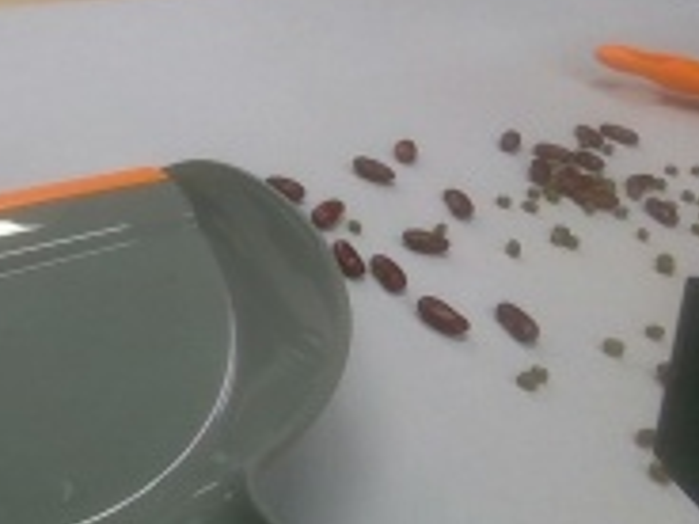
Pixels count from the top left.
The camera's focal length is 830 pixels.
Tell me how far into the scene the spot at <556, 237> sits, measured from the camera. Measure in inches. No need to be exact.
12 inches.
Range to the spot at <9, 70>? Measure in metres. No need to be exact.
0.32 metres.
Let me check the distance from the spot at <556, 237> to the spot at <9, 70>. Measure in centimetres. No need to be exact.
22 centimetres.
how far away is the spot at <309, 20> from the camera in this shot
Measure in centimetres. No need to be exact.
45 centimetres.
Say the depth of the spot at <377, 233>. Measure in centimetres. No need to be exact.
28 centimetres.
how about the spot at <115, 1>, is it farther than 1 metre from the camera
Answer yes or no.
No.
